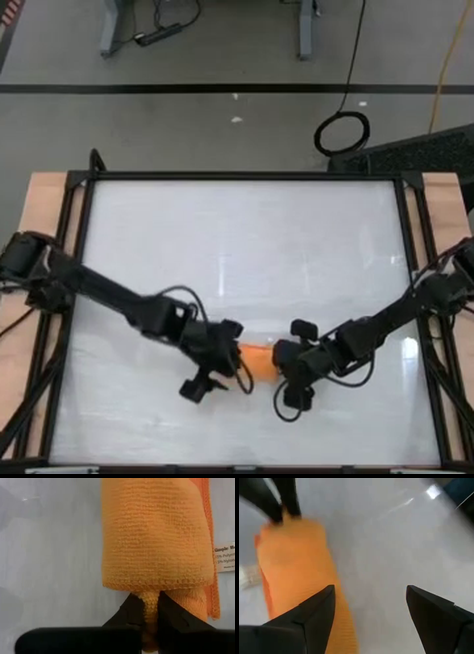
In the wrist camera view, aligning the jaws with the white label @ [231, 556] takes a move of 6 cm to the right and 2 cm up.
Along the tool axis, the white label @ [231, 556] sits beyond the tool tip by 2 cm.
